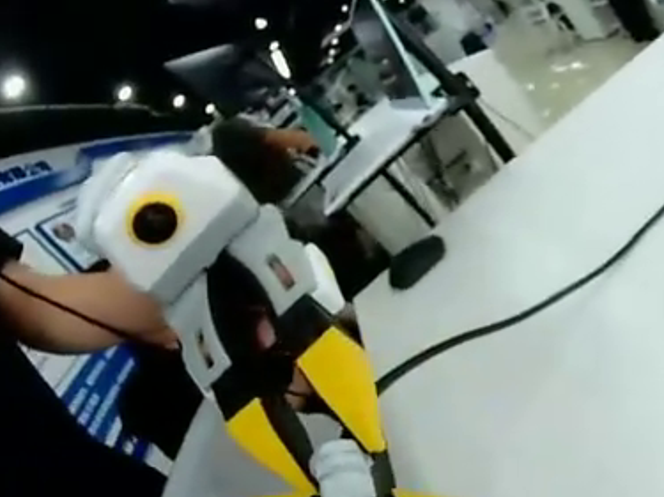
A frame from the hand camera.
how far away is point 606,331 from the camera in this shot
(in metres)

0.229 metres

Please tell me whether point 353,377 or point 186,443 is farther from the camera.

point 186,443

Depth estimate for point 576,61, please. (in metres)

2.757 metres

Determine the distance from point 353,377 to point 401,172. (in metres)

1.755 metres

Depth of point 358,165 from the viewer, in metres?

0.689 metres

